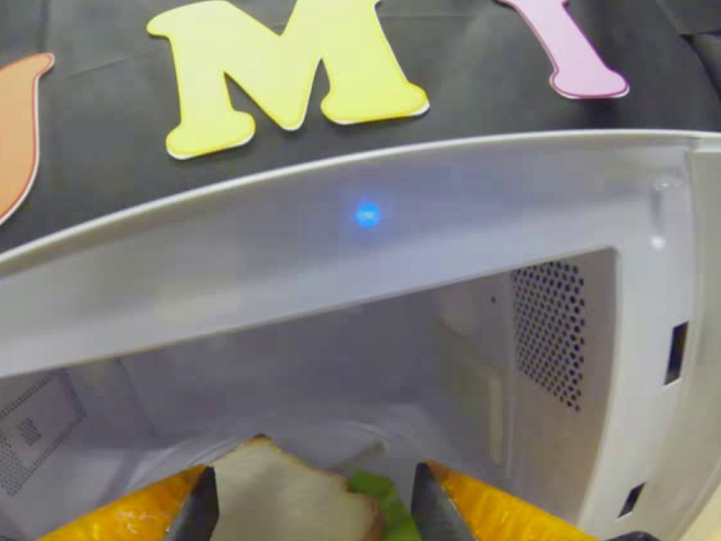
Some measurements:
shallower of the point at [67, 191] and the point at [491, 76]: The point at [67, 191].
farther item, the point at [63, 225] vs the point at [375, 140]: The point at [375, 140].
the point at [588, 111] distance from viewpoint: 57 centimetres.
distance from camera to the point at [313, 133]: 50 centimetres.
